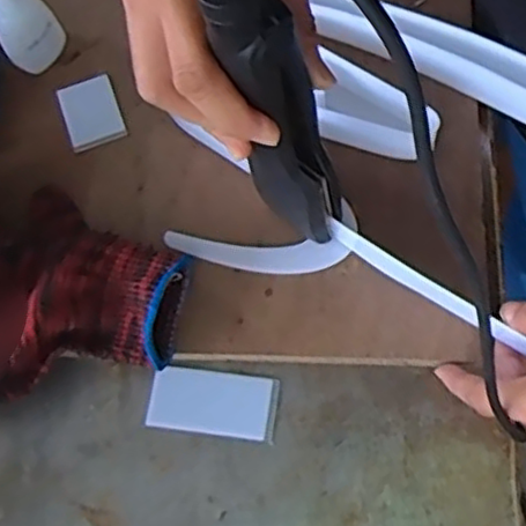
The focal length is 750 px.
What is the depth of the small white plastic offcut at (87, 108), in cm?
55.1
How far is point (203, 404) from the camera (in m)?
0.48
